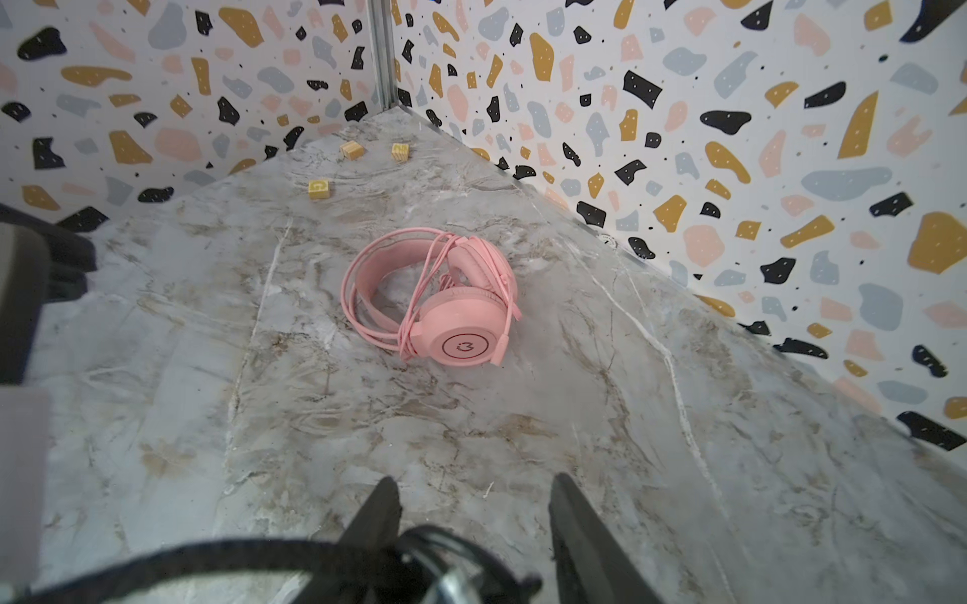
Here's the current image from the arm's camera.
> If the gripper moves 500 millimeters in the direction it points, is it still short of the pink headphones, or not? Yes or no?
no
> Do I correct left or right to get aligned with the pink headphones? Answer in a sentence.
That's left.
